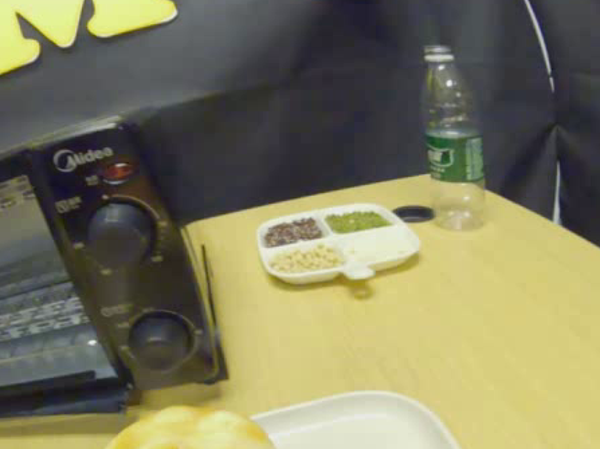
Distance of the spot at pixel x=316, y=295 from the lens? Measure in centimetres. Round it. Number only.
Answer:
38
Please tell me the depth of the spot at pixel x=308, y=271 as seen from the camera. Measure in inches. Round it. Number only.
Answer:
16
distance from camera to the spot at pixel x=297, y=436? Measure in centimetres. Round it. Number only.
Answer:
22
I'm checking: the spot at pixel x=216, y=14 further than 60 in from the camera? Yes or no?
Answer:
No.
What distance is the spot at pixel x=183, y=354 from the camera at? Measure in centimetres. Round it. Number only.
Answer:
24
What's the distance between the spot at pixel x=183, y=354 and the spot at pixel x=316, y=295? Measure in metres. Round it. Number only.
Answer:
0.16
